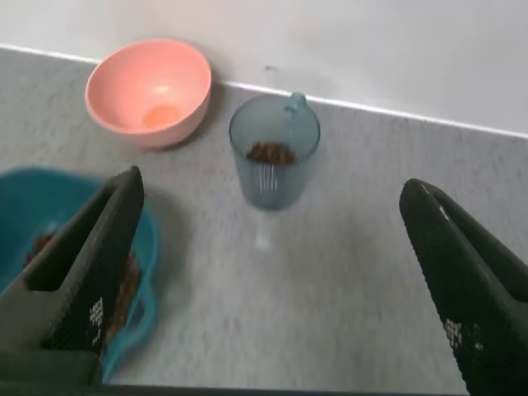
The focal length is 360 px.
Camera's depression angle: 62 deg
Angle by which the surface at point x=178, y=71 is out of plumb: 30 deg
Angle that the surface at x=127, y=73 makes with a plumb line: 27 deg
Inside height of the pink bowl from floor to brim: 0.07 meters
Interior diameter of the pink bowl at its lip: 0.14 meters
